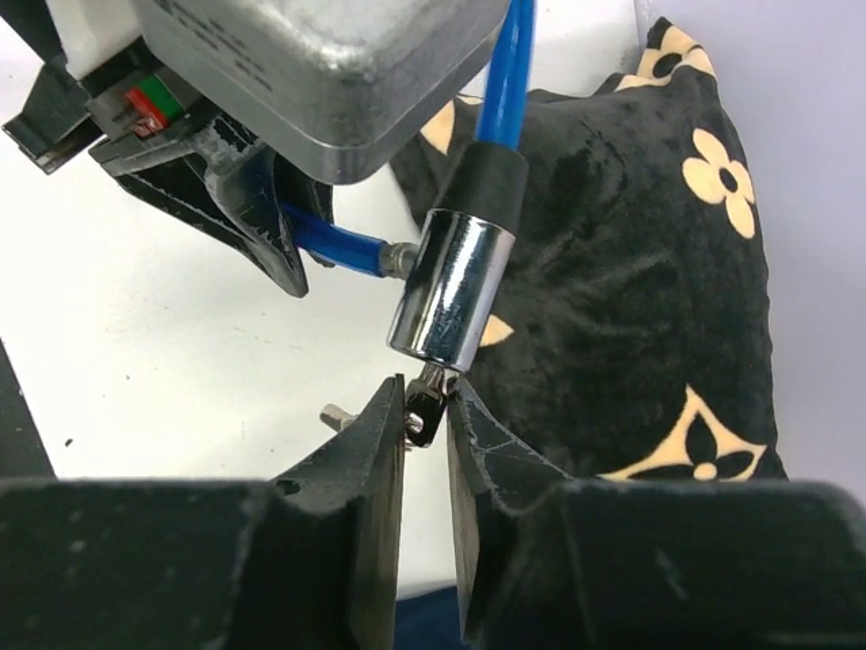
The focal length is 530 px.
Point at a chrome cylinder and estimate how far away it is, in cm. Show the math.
Position in the image: (452, 283)
Endpoints: (427, 360), (474, 217)
Apparent span = √((474 − 427)² + (360 − 217)²) = 151 px
Actual span ≈ 4.0 cm
Depth = focal length × actual span / apparent span = 530 × 4.0 / 151 = 14.0 cm
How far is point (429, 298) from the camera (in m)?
0.140
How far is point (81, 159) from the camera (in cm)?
36.4
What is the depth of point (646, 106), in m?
0.455
